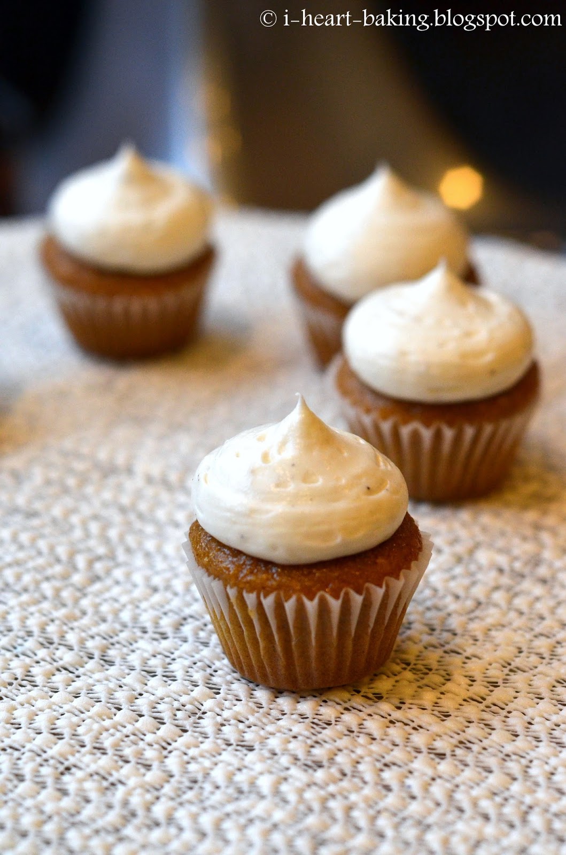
Input: The cream cheese frosting at column 299, row 492 — depth in m? Digits only.
Output: 0.305
Input: From this vantage point, how far off is the cupcake at column 303, row 551 in m? Digits only.
Output: 0.304
Input: Range to the fluted paper wrapper at column 308, row 628 in m? Digits only.
Output: 0.309
Input: How far into the scene is the spot at pixel column 231, row 615, counting from the camera in m? Digits only.
Output: 0.314
